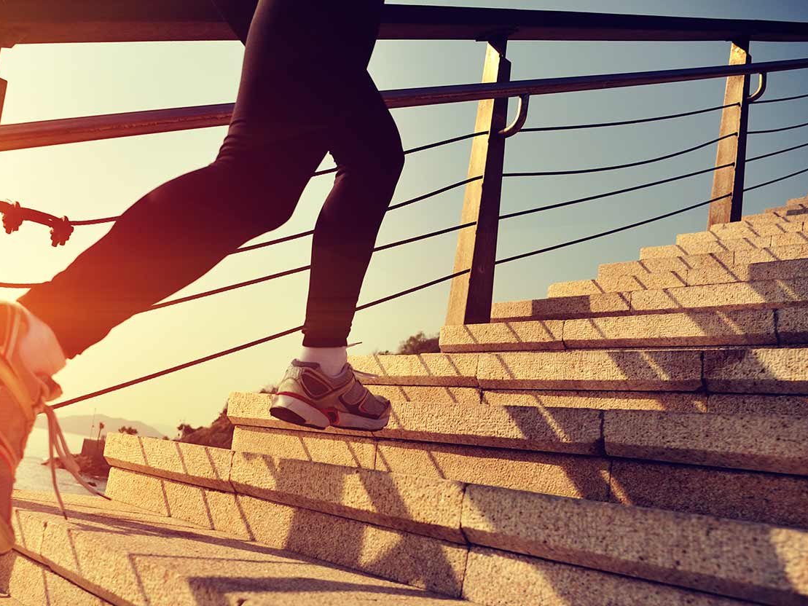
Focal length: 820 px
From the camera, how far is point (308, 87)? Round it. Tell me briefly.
Roughly 100 cm from the viewpoint.

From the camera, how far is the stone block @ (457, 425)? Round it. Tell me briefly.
Roughly 139 cm from the viewpoint.

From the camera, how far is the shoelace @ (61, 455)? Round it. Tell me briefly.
Roughly 98 cm from the viewpoint.

